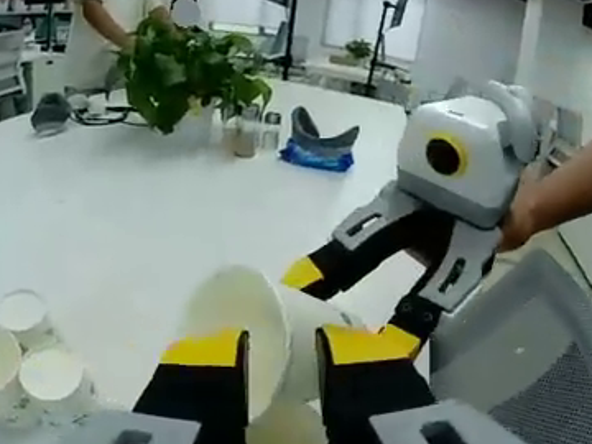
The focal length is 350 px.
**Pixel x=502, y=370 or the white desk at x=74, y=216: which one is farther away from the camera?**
The white desk at x=74, y=216

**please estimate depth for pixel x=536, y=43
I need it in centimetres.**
348.6 cm

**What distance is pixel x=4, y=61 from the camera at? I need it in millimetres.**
1817 mm

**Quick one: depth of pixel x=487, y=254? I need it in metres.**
0.182 m

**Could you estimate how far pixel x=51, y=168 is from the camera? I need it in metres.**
0.601 m

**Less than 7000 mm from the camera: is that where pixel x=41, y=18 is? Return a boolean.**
True

